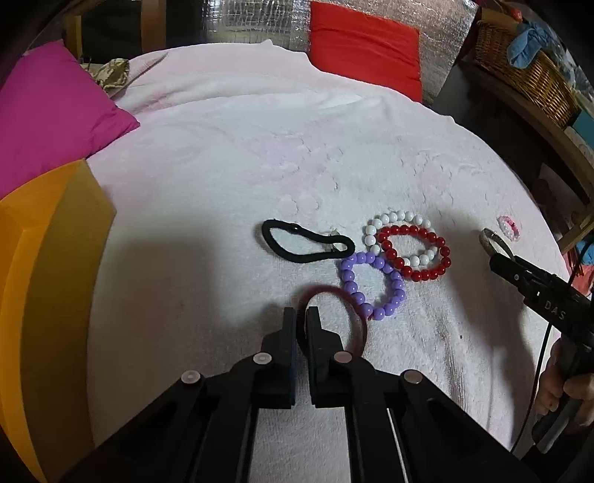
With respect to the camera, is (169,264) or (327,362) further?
(169,264)

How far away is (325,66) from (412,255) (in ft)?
1.994

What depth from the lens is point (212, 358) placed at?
0.111 meters

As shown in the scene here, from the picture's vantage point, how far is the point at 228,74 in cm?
29.9

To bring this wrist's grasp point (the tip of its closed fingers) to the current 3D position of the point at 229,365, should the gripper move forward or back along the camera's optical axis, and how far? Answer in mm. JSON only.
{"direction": "back", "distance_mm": 19}

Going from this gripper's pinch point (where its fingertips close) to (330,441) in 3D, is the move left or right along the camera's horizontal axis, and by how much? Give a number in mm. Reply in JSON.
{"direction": "right", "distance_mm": 20}

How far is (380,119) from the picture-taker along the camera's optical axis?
0.308 metres

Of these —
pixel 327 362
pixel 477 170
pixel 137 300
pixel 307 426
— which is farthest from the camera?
pixel 477 170

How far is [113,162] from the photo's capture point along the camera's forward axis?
18.6 centimetres

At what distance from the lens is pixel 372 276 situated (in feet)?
0.518

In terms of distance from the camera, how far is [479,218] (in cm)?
21.5

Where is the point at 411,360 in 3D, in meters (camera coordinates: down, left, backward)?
(0.071, -0.077, -0.126)

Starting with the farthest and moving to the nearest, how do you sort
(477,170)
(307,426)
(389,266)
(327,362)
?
(477,170) → (389,266) → (307,426) → (327,362)

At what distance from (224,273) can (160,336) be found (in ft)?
0.187

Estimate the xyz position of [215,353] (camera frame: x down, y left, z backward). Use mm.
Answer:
(55, 45, -113)

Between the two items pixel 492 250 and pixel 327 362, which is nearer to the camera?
pixel 327 362

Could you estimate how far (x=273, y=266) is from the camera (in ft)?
0.485

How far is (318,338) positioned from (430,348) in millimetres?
100

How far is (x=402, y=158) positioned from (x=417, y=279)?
16.7 centimetres

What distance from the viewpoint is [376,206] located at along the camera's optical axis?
0.193 m

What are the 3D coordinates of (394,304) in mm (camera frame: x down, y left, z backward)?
(34, -68, -146)

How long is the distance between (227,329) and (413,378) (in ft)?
0.326

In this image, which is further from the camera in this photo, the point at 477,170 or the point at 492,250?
the point at 477,170

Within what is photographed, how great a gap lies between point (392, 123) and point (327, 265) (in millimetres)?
308

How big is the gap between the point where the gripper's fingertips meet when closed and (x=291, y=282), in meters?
0.023

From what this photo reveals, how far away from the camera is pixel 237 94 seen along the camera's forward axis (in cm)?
30.8

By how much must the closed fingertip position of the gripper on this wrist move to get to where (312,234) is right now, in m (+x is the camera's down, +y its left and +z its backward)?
(-0.050, -0.012, -0.033)
